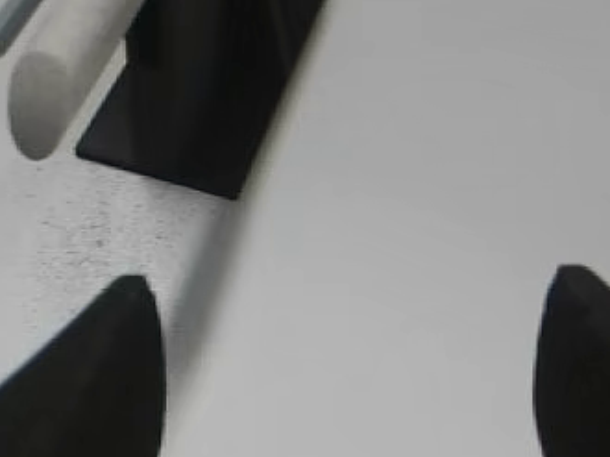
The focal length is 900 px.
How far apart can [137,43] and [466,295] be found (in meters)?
0.175

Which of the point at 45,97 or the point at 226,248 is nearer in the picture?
the point at 45,97

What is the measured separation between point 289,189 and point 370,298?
66mm

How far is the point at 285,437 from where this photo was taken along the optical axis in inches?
14.09

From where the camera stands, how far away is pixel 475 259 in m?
0.408

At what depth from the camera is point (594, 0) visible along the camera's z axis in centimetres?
51.0

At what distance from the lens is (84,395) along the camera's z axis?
0.090 metres

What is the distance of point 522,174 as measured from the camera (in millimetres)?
436

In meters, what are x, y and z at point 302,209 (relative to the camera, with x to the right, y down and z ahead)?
(-0.001, -0.008, 0.415)

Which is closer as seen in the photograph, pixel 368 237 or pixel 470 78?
pixel 368 237

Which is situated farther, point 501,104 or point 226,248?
point 501,104

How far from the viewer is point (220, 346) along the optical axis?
0.376 metres

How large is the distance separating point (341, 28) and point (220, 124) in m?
0.097

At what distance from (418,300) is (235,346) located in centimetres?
8.1

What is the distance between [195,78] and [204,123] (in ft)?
0.130

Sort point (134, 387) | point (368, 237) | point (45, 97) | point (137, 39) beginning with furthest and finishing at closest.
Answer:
point (368, 237)
point (137, 39)
point (45, 97)
point (134, 387)

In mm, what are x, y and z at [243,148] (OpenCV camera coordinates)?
(-29, -37, 425)

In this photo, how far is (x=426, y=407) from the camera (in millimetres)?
368

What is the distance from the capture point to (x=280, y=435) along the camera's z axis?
35.8 centimetres

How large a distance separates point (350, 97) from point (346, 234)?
0.270 feet

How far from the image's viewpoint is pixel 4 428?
0.085 m

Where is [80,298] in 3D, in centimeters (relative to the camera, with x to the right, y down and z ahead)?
(-9.1, 2.8, 38.3)

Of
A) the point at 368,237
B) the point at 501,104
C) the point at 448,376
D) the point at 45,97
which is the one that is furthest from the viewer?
the point at 501,104
